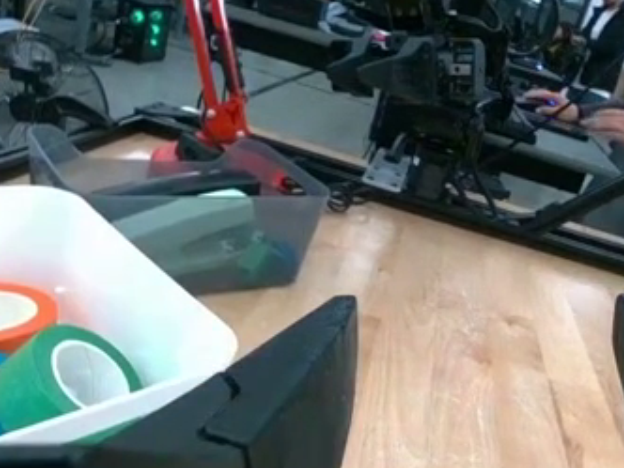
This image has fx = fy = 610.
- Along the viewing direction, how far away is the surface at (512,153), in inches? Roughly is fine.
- Close to 41 inches.
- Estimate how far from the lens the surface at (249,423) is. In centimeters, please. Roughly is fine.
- 7 centimeters.
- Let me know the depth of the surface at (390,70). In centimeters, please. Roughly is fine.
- About 55 centimeters.
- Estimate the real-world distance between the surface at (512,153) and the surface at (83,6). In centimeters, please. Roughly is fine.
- 438 centimeters or so.
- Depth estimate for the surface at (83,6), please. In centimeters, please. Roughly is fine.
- Estimated at 466 centimeters.
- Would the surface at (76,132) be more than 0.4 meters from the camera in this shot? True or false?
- True.
